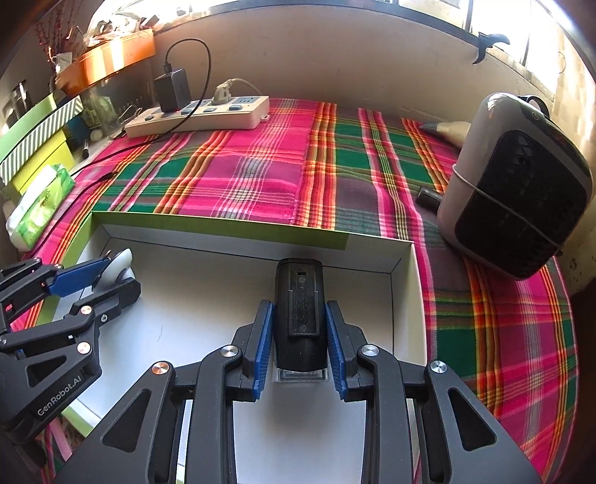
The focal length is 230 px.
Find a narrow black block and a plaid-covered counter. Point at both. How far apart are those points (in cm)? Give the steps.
Narrow black block: at (299, 315), depth ≈ 10.5 cm
Plaid-covered counter: at (261, 175), depth ≈ 20.3 cm
Gap in the image plane ≈ 10.5 cm
Depth gap = 20.3 - 10.5 = 9.8 cm
Distance = sqrt(gap in the image plane^2 + depth gap^2) = sqrt(10.5^2 + 9.8^2) = 14.4 cm
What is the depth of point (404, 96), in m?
0.320
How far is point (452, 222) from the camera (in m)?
0.139
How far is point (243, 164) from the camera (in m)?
0.214
